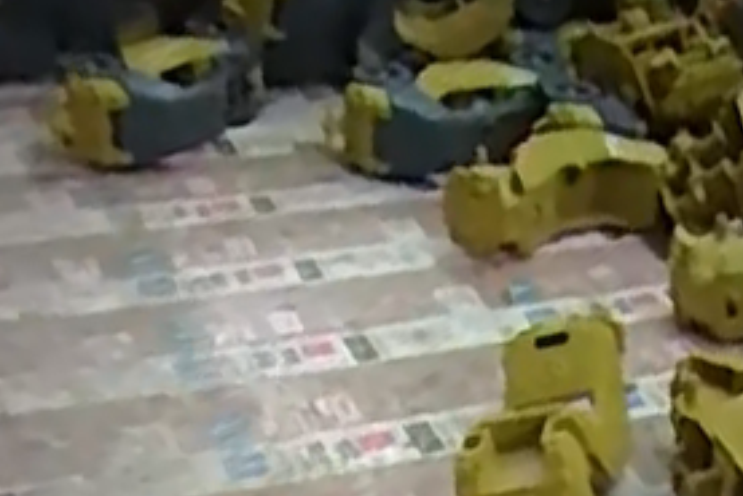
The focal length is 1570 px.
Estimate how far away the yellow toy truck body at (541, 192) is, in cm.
94.1
